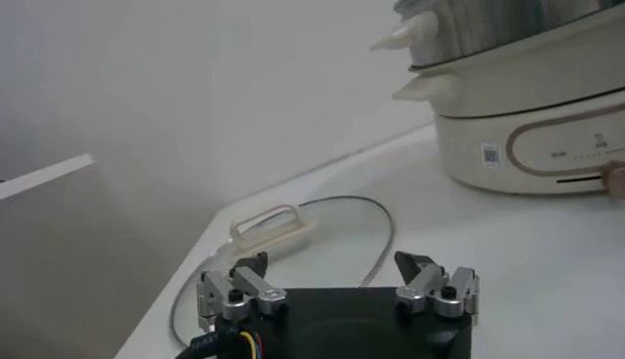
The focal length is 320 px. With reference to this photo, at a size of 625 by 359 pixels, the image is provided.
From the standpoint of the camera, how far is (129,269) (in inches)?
31.68

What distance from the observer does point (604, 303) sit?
0.19 meters

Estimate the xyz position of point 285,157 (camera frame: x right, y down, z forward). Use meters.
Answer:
(-0.066, -0.055, 0.711)

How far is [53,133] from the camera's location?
68.4cm

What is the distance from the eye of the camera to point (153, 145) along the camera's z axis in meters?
0.70

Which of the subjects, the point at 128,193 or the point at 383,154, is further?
the point at 128,193

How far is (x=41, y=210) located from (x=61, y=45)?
15.05 inches

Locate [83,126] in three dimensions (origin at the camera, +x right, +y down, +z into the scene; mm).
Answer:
(-497, -120, 681)

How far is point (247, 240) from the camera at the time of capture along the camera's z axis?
0.42m

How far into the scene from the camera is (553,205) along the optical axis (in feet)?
0.94

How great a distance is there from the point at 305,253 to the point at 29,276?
2.742 feet

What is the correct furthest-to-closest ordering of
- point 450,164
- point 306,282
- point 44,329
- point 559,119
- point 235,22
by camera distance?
1. point 44,329
2. point 235,22
3. point 450,164
4. point 306,282
5. point 559,119

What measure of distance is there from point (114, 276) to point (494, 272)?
34.51 inches

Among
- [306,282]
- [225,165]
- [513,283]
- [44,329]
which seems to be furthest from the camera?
[44,329]

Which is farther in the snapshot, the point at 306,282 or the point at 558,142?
the point at 306,282

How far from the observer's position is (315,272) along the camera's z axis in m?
0.34

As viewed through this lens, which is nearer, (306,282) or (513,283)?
(513,283)

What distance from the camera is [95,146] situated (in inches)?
27.41

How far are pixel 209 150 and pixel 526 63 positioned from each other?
0.60 meters

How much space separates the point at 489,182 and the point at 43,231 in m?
0.95

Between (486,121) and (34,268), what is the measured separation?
40.71 inches

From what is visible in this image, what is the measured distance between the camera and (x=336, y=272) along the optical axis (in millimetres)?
326

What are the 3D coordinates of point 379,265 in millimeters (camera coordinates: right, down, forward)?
(62, 80, 310)
